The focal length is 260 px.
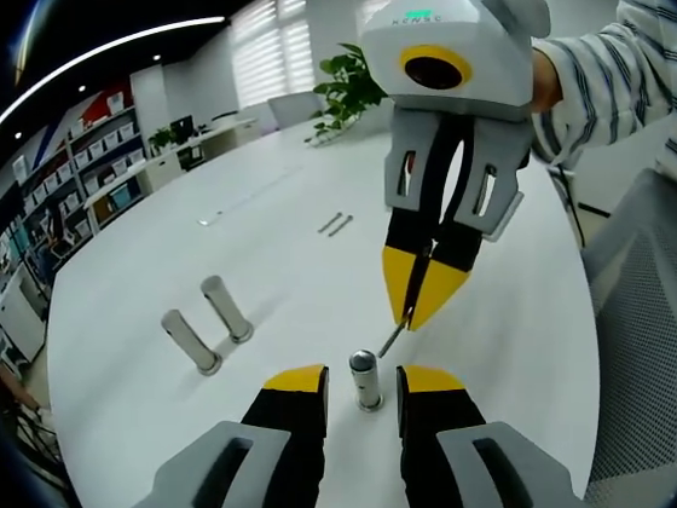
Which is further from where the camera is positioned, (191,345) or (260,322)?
(260,322)

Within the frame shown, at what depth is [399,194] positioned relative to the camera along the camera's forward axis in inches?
5.41

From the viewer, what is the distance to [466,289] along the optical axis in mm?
223

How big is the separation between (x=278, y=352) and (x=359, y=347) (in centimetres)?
6.9

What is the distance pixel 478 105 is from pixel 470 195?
45 mm

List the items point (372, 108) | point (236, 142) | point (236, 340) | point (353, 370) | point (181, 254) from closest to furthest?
point (353, 370) → point (236, 340) → point (181, 254) → point (372, 108) → point (236, 142)

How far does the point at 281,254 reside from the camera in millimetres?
315

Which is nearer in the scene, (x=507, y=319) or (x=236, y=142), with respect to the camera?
(x=507, y=319)

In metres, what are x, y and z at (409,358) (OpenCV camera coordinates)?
(0.053, 0.081, 0.180)

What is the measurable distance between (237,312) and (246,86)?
4.18 metres

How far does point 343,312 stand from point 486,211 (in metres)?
0.16

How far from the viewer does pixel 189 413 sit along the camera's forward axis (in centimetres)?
15.7

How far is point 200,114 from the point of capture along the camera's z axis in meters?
4.07

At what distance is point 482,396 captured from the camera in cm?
14.0

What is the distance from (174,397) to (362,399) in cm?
16.9

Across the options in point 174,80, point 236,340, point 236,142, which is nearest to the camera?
point 236,340

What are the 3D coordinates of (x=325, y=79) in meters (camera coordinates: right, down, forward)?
(-0.187, -2.030, 2.479)

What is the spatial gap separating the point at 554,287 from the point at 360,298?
21.0 cm

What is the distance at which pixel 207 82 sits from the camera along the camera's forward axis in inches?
138.42

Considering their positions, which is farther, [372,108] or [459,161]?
[372,108]

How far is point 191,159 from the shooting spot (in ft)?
10.34

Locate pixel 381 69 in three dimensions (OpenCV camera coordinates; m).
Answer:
(0.017, -0.080, 0.089)

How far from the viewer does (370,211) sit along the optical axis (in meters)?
0.37
